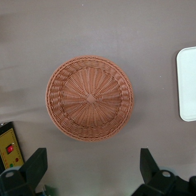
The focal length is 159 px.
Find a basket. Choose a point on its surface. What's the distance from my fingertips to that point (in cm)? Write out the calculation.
Where the fingertips would meet: pixel (94, 150), depth ≈ 16.3 cm
Basket: pixel (56, 98), depth ≈ 55.3 cm
Ahead = object depth - fingertip depth = 55.3 - 16.3 = 39.0 cm
Right of the fingertips ≈ -16.2 cm
Down from the fingertips ≈ -5.9 cm
Straight-line distance = sqrt(ahead^2 + right^2 + down^2) = sqrt(39.0^2 + (-16.2)^2 + (-5.9)^2) = 42.6 cm
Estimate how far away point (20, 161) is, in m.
0.599
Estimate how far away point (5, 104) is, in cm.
58.7
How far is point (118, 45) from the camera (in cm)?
54.6
